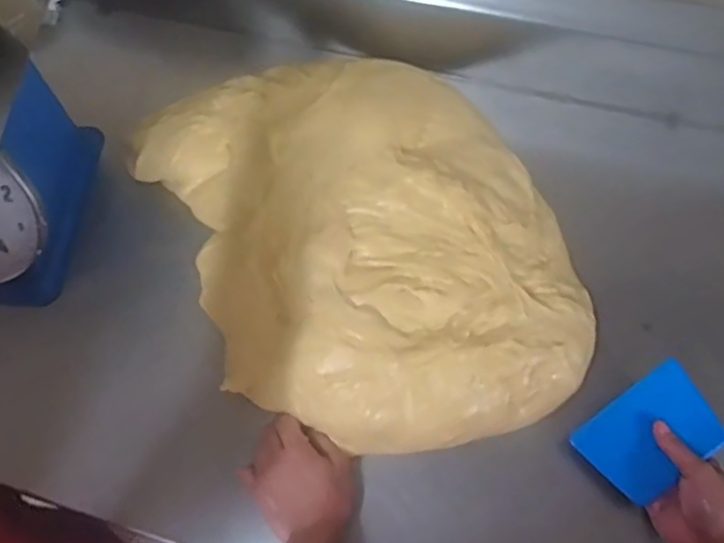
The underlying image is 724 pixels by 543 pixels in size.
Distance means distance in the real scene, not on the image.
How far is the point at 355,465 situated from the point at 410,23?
0.523 metres

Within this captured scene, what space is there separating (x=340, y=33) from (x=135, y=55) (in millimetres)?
343

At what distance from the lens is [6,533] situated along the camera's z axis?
70.5 centimetres

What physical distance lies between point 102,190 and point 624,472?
704mm

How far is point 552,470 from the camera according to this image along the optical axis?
69.3 cm

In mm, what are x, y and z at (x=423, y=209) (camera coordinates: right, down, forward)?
(66, -69, 723)

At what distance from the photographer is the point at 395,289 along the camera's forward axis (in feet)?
2.266

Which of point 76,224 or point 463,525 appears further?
point 76,224

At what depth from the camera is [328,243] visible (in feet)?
2.370

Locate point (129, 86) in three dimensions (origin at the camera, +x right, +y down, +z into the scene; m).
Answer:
(-0.366, -0.293, 1.034)

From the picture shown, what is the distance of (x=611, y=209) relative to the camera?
0.830 meters

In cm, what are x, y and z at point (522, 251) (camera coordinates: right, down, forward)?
(17.4, -2.4, 73.5)

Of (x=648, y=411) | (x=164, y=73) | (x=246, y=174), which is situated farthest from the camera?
(x=164, y=73)

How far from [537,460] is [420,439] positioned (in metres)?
0.123

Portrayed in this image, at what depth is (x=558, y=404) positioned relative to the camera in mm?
689

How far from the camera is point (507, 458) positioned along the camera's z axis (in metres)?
0.698

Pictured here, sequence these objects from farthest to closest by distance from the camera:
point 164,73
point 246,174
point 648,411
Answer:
point 164,73
point 246,174
point 648,411

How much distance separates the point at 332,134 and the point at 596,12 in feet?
1.117

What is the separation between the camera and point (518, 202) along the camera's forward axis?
763 millimetres

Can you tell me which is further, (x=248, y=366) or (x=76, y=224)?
(x=76, y=224)

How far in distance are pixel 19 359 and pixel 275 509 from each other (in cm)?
35.4

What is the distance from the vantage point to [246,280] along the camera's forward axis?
71.6 centimetres

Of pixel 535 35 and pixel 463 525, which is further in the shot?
pixel 535 35
